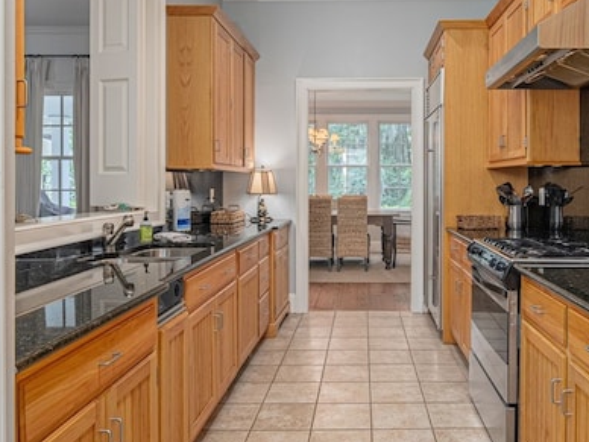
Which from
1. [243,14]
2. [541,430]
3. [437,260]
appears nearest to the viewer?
[541,430]

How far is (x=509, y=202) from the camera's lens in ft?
11.2

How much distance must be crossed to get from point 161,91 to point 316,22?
7.12 ft

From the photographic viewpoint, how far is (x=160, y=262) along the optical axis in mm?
2279

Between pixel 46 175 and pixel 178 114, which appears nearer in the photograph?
pixel 178 114

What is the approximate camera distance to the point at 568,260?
1995mm

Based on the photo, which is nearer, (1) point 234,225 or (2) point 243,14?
(1) point 234,225

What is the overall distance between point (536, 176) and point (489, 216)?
0.46 metres

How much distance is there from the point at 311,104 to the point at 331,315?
474 centimetres

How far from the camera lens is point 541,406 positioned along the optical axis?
1814 millimetres

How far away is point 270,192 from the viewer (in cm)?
457

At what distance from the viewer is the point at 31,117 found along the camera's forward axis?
5.26 metres

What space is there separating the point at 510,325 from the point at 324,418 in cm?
113

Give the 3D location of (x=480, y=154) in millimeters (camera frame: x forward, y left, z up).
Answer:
(3631, -1400, 502)

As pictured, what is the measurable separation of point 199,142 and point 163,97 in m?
0.48

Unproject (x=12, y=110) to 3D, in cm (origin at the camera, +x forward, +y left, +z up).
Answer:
(95, 49, 20)

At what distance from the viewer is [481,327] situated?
251cm

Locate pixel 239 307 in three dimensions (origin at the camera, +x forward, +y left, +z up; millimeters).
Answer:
(3048, 311, -501)

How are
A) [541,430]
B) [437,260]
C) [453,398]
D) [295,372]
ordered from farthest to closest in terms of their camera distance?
[437,260], [295,372], [453,398], [541,430]

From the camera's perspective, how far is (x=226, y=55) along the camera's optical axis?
377cm

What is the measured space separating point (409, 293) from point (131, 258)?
3.72 meters

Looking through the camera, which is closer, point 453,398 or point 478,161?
point 453,398

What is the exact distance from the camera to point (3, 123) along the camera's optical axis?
3.05 ft
